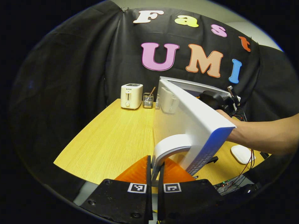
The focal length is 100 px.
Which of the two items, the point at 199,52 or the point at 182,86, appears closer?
the point at 182,86

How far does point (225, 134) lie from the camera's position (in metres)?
0.072

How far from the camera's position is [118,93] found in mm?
827

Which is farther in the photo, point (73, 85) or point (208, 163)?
point (73, 85)

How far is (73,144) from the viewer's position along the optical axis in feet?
0.855

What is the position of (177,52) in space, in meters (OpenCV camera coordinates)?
(0.212, -0.547, 0.639)

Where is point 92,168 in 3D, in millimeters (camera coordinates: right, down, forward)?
(-163, 175, 200)

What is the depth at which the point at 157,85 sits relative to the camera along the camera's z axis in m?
0.793

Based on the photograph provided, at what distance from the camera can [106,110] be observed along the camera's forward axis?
559 millimetres

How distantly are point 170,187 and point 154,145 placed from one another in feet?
0.947

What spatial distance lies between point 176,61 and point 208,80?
0.327 metres

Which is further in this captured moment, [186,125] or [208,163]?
[208,163]

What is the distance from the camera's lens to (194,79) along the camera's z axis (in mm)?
733

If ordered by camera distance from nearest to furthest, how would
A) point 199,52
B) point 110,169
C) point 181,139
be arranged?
point 181,139 → point 110,169 → point 199,52

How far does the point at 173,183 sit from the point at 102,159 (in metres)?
0.255

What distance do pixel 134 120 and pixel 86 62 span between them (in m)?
0.591

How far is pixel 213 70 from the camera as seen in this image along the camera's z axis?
26.13 inches

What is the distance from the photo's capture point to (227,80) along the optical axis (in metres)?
0.678

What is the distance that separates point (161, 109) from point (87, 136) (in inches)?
11.87

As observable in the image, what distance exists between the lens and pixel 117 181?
0.220ft

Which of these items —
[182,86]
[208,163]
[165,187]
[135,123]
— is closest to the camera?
[165,187]

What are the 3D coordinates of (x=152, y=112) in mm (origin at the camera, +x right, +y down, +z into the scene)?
(20, -1, 624)

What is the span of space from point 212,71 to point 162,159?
0.906m
